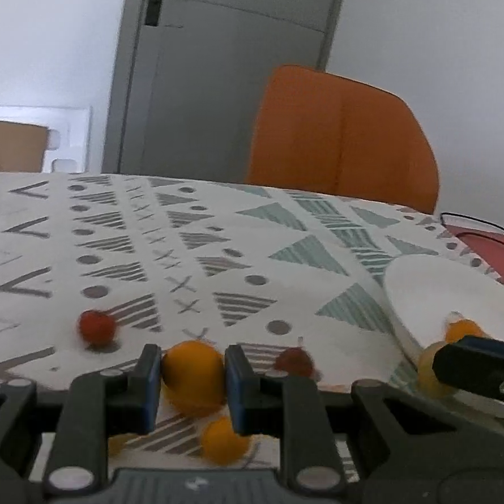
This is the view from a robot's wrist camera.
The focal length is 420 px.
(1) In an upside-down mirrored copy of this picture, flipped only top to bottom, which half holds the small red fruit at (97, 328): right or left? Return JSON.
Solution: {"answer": "left"}
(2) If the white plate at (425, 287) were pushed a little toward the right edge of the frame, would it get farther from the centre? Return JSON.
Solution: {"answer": "yes"}
